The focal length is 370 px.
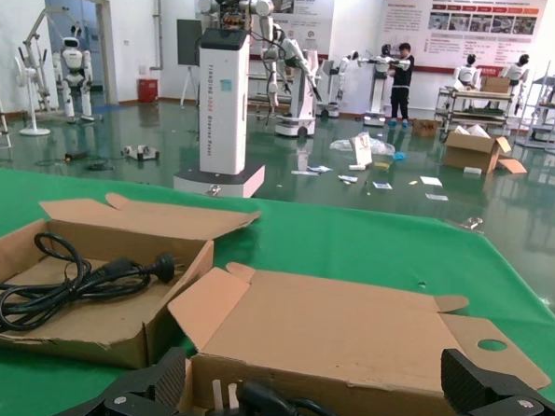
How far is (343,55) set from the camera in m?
6.460

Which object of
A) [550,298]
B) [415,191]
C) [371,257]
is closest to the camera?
[371,257]

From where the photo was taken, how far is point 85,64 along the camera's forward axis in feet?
18.028

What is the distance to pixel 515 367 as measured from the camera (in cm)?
34.9

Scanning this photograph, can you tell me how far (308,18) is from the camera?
251.33 inches

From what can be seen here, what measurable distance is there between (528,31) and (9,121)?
7.945 m

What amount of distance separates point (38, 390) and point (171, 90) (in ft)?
23.828

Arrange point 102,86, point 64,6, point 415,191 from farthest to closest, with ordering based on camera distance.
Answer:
point 102,86
point 64,6
point 415,191

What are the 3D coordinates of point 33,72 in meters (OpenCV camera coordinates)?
(-3.373, -1.875, 5.051)

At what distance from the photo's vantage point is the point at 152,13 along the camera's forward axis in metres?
6.514

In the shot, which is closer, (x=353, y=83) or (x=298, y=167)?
(x=298, y=167)

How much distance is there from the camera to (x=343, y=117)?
6712 mm

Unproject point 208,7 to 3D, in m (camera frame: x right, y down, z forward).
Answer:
(-0.469, -1.360, 2.466)

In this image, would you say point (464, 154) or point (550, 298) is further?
point (464, 154)

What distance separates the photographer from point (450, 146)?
4482 millimetres

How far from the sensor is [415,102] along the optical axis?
6.414 m

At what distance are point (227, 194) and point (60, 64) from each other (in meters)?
4.649

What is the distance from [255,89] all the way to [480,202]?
4144mm

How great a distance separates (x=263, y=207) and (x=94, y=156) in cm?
377.1

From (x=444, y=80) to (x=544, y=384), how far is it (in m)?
6.898

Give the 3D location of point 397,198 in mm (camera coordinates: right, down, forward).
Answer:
(1076, -87, 3243)

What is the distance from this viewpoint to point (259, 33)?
2862mm

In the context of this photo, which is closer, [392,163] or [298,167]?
[298,167]
